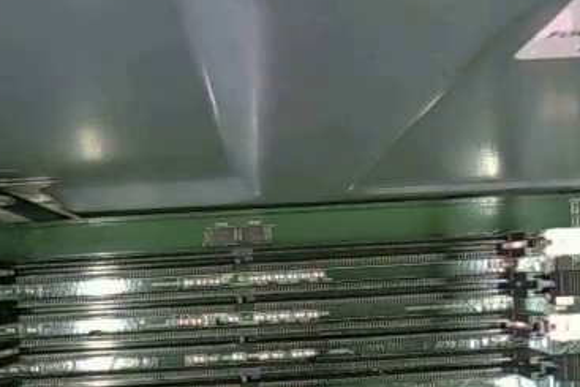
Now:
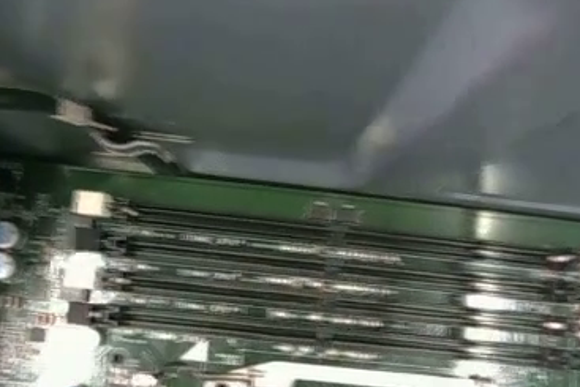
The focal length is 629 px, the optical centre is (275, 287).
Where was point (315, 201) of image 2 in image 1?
[216, 223]
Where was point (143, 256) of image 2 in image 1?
[29, 319]
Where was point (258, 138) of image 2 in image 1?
[108, 172]
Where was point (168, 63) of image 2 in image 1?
out of view
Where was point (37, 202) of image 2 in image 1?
out of view
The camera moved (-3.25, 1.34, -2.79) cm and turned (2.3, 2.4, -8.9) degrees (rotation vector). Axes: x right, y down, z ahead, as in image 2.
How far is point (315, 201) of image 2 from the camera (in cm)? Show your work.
In image 1: (216, 223)
Lens distortion: small
Without the rotation = (216, 223) rotated by (-2.3, -2.4, 8.9) degrees = (198, 238)
Parallax in x = 198 - 315 = -117 px
Pixels from centre = 198 - 275 = -77 px
Depth = (focal length * move right - pixels from centre * move ahead) / parallax = (629 * (-3.25) - (-77) * (-2.79)) / (-117) = (-2044.25 - 214.83) / (-117) = -2259.08 / (-117) = 19.3 cm
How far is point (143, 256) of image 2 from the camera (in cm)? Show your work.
In image 1: (29, 319)
Lens distortion: small
Without the rotation = (29, 319) rotated by (-2.3, -2.4, 8.9) degrees = (-6, 304)
Parallax in x = -6 - 143 = -149 px
Pixels from centre = -6 - 275 = -281 px
Depth = (focal length * move right - pixels from centre * move ahead) / parallax = (629 * (-3.25) - (-281) * (-2.79)) / (-149) = (-2044.25 - 783.99) / (-149) = -2828.24 / (-149) = 19.0 cm
